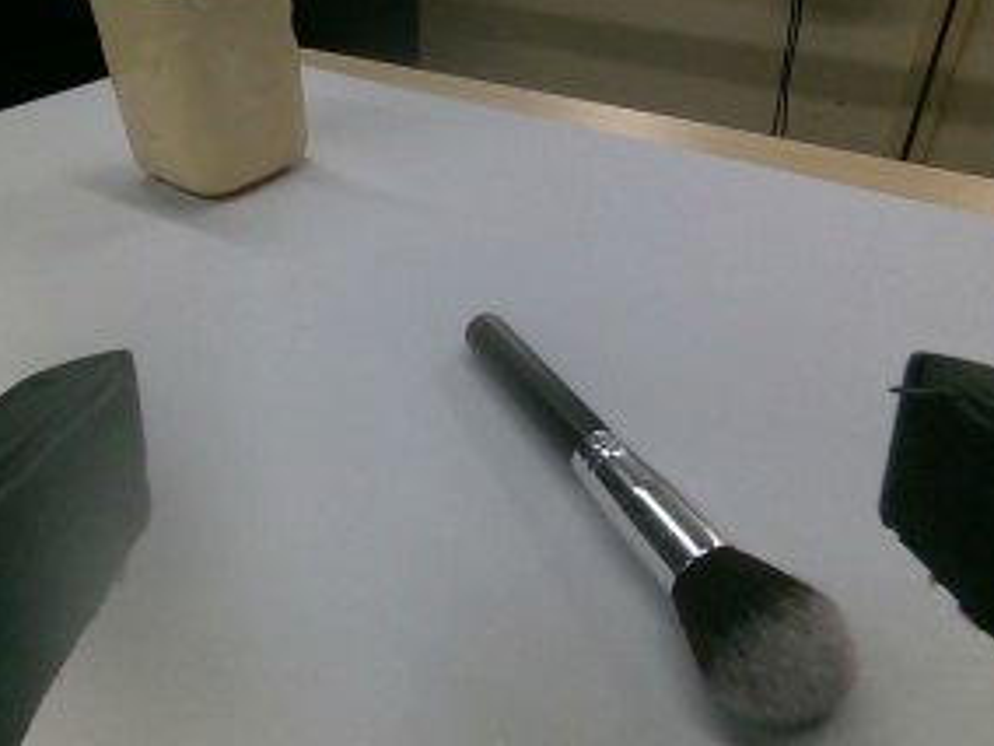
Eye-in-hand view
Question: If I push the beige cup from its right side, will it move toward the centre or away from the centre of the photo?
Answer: Away from the centre.

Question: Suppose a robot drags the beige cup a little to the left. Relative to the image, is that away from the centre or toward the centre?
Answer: Away from the centre.

